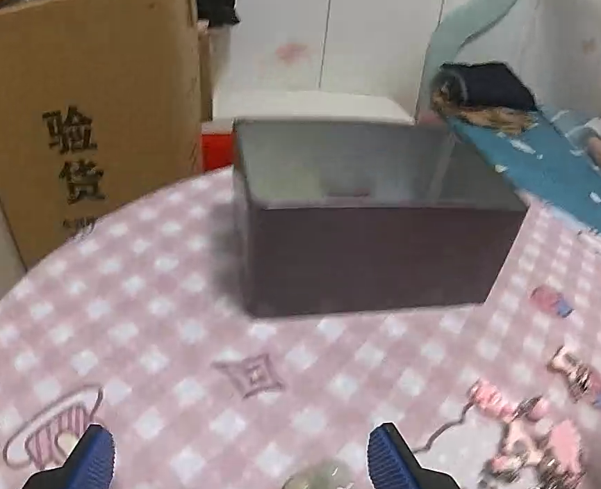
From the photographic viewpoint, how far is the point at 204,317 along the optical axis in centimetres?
21.2

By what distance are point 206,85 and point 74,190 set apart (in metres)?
0.504

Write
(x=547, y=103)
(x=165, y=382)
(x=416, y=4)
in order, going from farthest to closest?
(x=547, y=103)
(x=416, y=4)
(x=165, y=382)

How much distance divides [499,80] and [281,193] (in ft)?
4.741

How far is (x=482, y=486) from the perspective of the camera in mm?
153

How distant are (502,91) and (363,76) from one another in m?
0.507

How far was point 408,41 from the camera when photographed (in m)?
1.435

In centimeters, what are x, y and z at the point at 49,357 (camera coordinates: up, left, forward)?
(-5.2, 12.3, 18.0)

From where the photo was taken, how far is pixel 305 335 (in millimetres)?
209

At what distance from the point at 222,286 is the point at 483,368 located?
147 mm

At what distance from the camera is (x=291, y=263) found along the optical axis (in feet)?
0.637

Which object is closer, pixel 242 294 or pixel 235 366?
pixel 235 366

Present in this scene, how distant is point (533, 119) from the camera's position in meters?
1.386

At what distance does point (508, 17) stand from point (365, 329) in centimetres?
167.5

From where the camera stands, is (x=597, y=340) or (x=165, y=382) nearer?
(x=165, y=382)

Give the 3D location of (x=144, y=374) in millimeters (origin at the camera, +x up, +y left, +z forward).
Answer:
(-58, 71, 180)

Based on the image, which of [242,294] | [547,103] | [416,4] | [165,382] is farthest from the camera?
[547,103]

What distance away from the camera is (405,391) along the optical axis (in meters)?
0.189

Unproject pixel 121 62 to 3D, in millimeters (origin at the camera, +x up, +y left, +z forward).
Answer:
(345, 307, 687)

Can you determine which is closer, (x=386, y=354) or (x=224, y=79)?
(x=386, y=354)

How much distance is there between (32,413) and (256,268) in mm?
124

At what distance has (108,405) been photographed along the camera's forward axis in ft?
0.540

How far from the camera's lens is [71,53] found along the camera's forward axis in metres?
0.652
